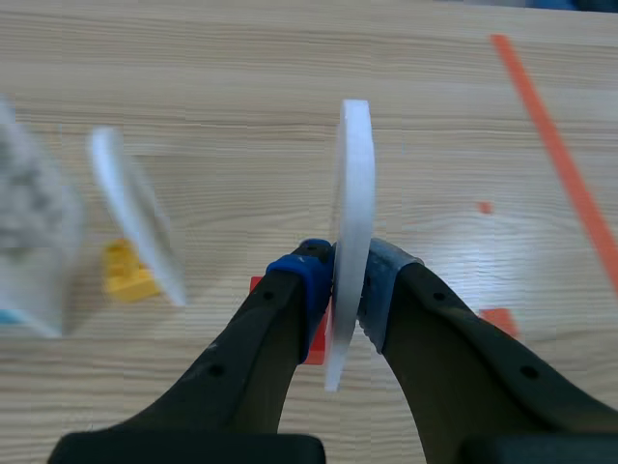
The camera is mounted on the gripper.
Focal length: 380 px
<question>Can you tell me whether the point at 20,422 or the white disc at 354,184 is closer to the camera?</question>
<answer>Comparing the point at 20,422 and the white disc at 354,184, the smaller distance from the camera belongs to the white disc at 354,184.</answer>
<question>Is the camera closer to the point at 161,223 than to the point at 378,311? Reply YES or NO.</question>
<answer>NO</answer>
<question>Give an estimate of the distance between the point at 216,101 and the white disc at 354,184. Use millimeters.</question>
<answer>distance from the point at 216,101 to the white disc at 354,184 is roughly 253 mm</answer>
